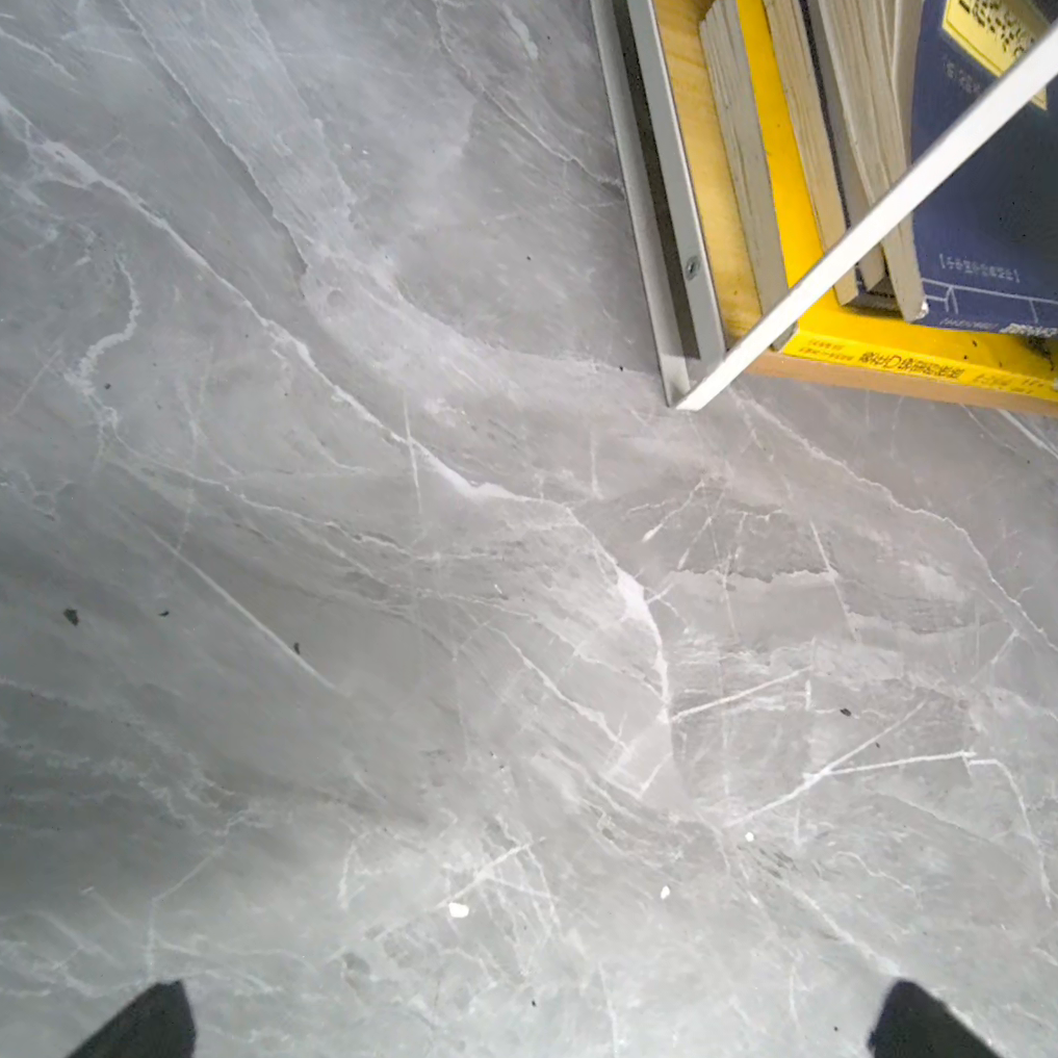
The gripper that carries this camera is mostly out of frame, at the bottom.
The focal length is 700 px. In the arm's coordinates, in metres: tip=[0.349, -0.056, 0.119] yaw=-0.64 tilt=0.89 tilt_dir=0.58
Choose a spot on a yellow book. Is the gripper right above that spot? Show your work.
Yellow book: at (1017, 365)
Spot straight below the gripper: (373, 969)
Offset right in the picture ≈ 0.249 m
Offset up in the picture ≈ 0.217 m
Picture right, in the arm's axes = (cos(yaw), sin(yaw)) = (cos(-0.64), sin(-0.64)) = (0.802, -0.597)
Picture up, in the arm's axes = (-sin(yaw), cos(yaw)) = (0.597, 0.802)
Move = offset right × picture right + offset up × picture up = 0.249 × (0.802, -0.597) + 0.217 × (0.597, 0.802) = (0.329, 0.025) m
Goal = tip + move = (0.349, -0.056) + (0.329, 0.025) = (0.678, -0.031) m
Distance to move = √(0.329² + 0.025²) = 0.330 m
Lined up (within 0.02 m)? 0.330 ≥ 0.02, so no
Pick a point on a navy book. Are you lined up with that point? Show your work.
Navy book: at (1031, 257)
Spot straight below the gripper: (373, 969)
Offset right in the picture ≈ 0.220 m
Offset up in the picture ≈ 0.234 m
Picture right, in the arm's axes = (cos(yaw), sin(yaw)) = (cos(-0.64), sin(-0.64)) = (0.802, -0.597)
Picture up, in the arm's axes = (-sin(yaw), cos(yaw)) = (0.597, 0.802)
Move = offset right × picture right + offset up × picture up = 0.220 × (0.802, -0.597) + 0.234 × (0.597, 0.802) = (0.316, 0.056) m
Goal = tip + move = (0.349, -0.056) + (0.316, 0.056) = (0.665, 0.000) m
Distance to move = √(0.316² + 0.056²) = 0.321 m
Lined up (within 0.02 m)? 0.321 ≥ 0.02, so no
